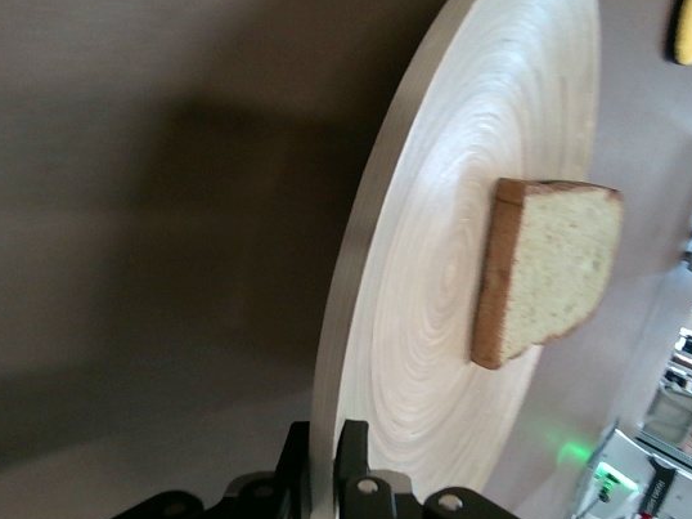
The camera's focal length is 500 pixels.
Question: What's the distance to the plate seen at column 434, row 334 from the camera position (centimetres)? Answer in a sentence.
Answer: In camera coordinates, the plate seen at column 434, row 334 has a depth of 25.3 cm.

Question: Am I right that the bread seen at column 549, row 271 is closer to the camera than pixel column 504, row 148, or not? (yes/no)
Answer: no

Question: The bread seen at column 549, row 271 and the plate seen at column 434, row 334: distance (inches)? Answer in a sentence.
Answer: Between the bread seen at column 549, row 271 and the plate seen at column 434, row 334, the distance is 3.6 in.

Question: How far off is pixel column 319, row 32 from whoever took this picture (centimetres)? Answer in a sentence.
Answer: From where the picture was taken, pixel column 319, row 32 is about 17.7 cm away.

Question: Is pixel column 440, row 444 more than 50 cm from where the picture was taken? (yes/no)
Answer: no

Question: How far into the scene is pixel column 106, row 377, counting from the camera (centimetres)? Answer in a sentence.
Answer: The distance between the lens and pixel column 106, row 377 is 16.5 cm.

